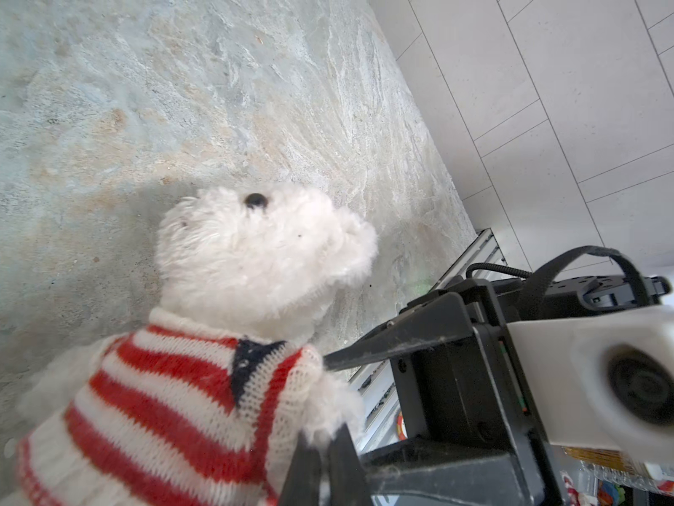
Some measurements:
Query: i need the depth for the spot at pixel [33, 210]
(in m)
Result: 0.194m.
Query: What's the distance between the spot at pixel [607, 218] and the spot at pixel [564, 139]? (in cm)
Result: 15.6cm.
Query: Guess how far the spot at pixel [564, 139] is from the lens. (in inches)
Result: 21.4in.
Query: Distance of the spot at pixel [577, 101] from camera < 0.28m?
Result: No.
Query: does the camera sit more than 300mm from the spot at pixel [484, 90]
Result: Yes.
